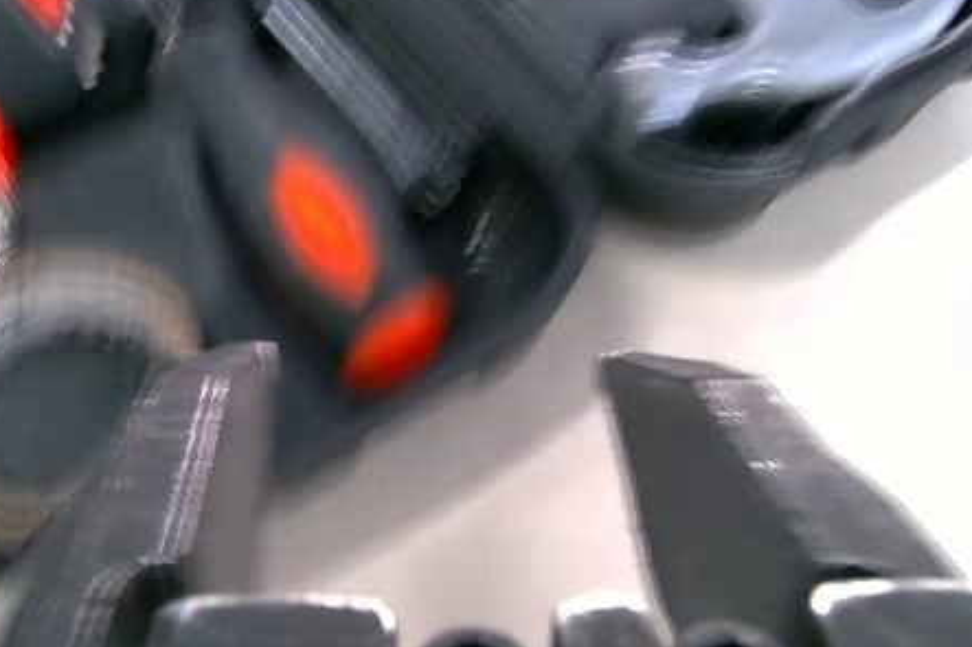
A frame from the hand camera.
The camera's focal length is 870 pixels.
If the tape roll were nudged away from the picture's centre line, which way would it travel, right or left?
left
Which way should the tape roll slide to get closer to the centre of the photo, right or left?
right
